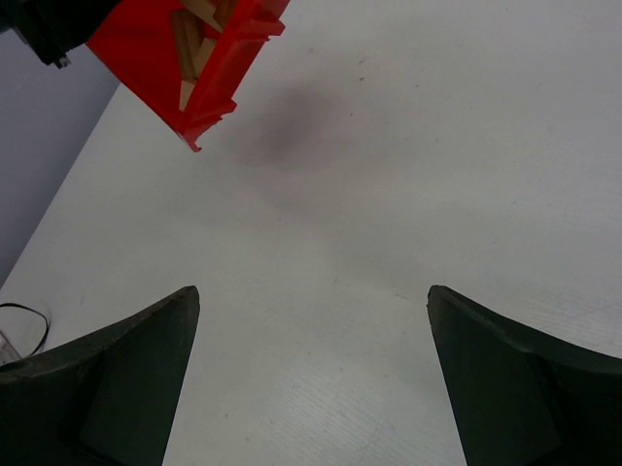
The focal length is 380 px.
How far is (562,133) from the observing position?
0.969 feet

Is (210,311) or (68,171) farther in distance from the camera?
(68,171)

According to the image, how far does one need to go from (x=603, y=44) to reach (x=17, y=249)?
0.92 meters

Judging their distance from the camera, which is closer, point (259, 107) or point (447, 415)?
point (447, 415)

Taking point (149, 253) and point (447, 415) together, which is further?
point (149, 253)

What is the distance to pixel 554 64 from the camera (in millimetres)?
320

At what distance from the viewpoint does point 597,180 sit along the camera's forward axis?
10.67 inches

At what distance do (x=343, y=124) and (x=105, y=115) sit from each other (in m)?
0.57

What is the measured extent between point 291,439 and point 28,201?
27.48 inches

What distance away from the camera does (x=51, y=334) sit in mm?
538

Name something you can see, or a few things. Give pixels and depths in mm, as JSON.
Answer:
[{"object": "counter", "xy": [408, 175], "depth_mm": 350}]

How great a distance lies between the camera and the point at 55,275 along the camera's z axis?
598 millimetres

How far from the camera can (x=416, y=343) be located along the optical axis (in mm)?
290

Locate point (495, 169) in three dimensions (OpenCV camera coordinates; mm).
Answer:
(144, -57, 311)

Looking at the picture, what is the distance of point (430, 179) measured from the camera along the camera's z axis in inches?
13.30

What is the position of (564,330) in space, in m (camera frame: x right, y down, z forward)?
(0.160, 0.060, 0.247)

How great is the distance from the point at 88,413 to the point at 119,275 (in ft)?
1.60

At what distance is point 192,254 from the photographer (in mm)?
452
